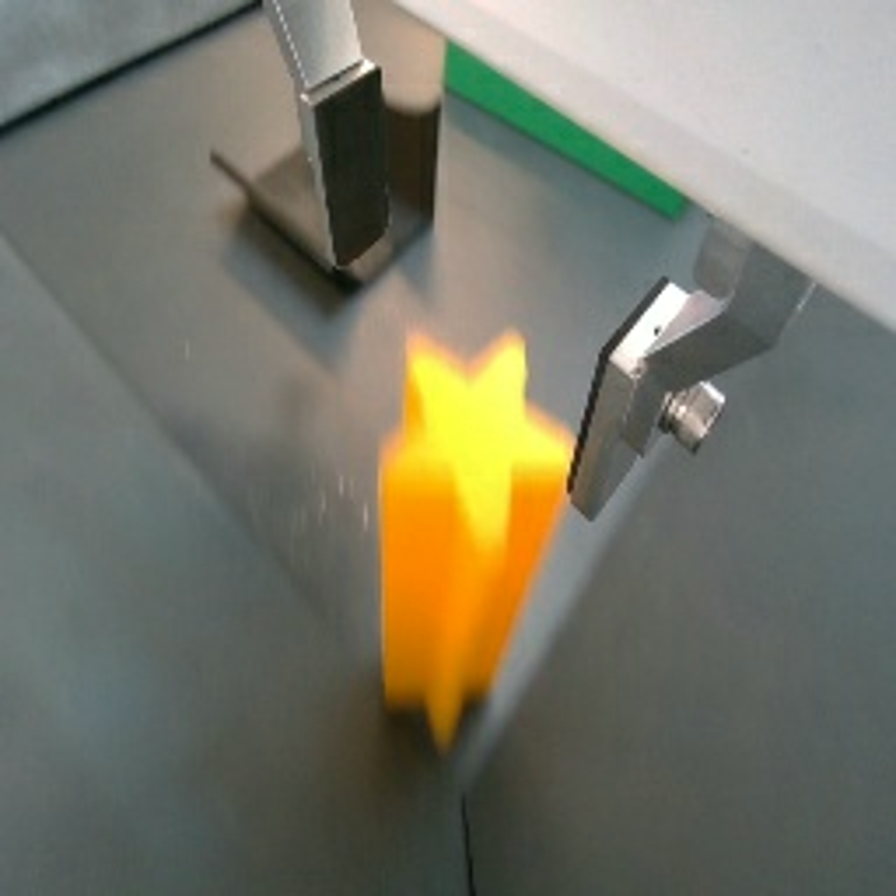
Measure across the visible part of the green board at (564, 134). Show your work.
Real size ≈ 22.4 cm
Endpoints: (447, 64), (681, 205)
Size in pixels = √((681 - 447)² + (205 - 64)²) = 273 px
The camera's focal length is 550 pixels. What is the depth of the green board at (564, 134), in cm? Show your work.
Depth = focal length × real size / size in pixels = 550 × 22.4 / 273 = 45.1 cm
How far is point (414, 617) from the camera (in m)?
0.192
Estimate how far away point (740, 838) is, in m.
0.163
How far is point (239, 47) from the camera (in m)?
0.507
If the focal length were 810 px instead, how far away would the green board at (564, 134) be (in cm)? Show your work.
Depth = focal length × real size / size in pixels = 810 × 22.4 / 273 = 66.5 cm
